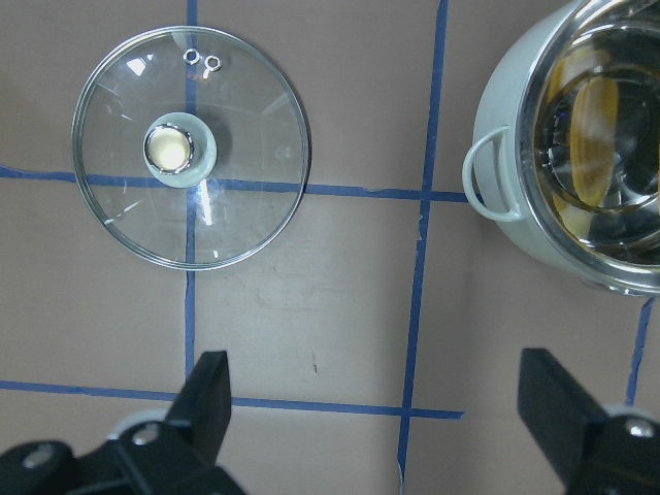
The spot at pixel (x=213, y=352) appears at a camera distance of 13.9 cm.
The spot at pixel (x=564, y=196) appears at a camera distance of 42.3 cm.
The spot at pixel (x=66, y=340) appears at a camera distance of 50.0 cm.
